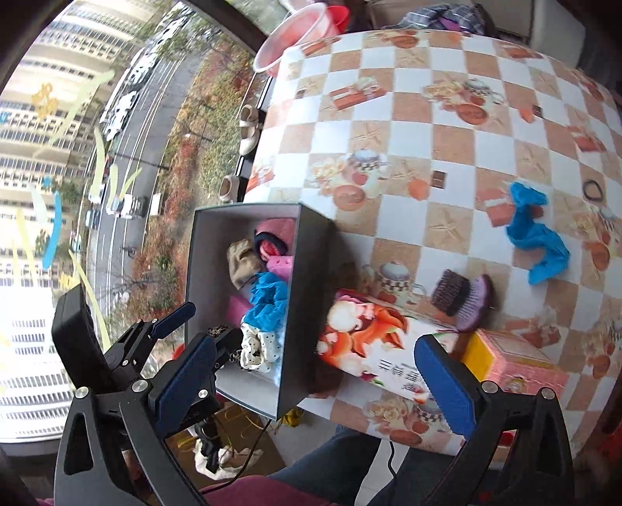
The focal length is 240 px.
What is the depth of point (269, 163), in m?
0.408
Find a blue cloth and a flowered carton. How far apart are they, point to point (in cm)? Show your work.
Blue cloth: at (268, 299), depth: about 32.3 cm
Flowered carton: at (368, 339), depth: about 25.4 cm
Offset across the image: about 12.8 cm
Depth offset = 32.3 - 25.4 = 6.9 cm
Distance = sqrt(offset across the image^2 + depth offset^2) = sqrt(12.8^2 + 6.9^2) = 14.5 cm
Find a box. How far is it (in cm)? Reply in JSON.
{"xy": [219, 225], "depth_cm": 40.3}
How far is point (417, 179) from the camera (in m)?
0.294
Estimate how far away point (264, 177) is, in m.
0.412
